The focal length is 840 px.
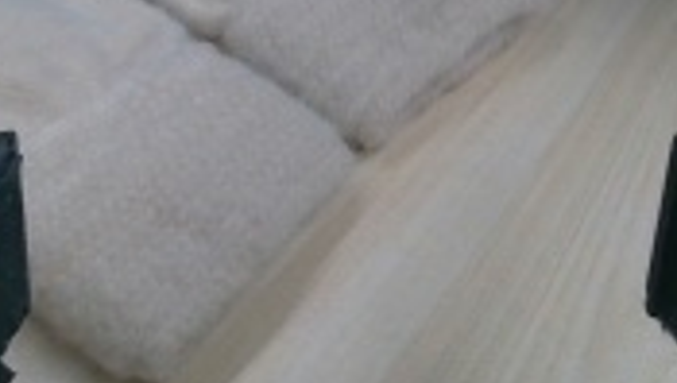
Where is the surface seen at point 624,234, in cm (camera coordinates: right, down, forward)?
(6.5, 0.9, 19.9)

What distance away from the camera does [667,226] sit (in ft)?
0.320

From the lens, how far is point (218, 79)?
0.192 metres

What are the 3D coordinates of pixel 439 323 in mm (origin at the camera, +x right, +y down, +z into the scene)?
(20, 27, 180)

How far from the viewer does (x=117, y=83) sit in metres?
0.185

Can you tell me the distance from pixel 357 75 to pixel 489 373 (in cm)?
7.8

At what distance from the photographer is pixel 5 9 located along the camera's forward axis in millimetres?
189

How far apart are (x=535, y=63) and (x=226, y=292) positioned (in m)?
0.111

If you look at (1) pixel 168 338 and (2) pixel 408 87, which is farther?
(2) pixel 408 87

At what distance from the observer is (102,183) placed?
16.8 cm

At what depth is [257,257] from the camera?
169 mm

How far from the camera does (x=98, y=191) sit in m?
0.166

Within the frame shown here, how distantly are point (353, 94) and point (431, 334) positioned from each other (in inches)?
2.45

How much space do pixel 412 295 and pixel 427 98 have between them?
0.183ft

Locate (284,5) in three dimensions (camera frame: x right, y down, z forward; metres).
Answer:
(-0.015, -0.049, 0.218)

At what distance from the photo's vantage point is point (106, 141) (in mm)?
174

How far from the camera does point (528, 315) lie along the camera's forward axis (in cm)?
18.4

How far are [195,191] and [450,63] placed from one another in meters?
0.083

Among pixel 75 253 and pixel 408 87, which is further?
pixel 408 87

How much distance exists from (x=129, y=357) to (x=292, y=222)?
0.043 meters
